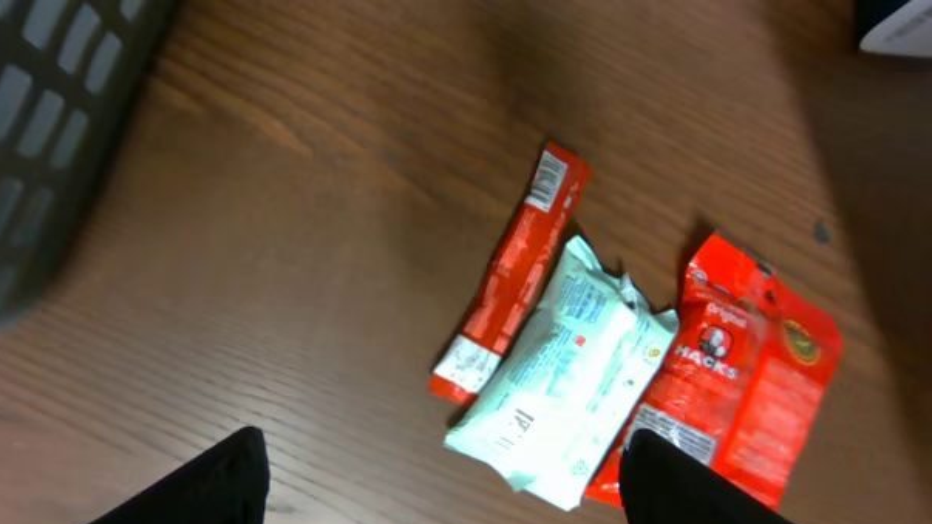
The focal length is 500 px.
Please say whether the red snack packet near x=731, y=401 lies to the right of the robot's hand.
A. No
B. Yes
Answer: B
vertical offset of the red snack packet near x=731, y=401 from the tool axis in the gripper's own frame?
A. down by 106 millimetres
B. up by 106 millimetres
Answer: A
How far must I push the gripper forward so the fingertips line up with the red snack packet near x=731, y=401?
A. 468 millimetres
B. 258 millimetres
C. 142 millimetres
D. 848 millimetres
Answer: C
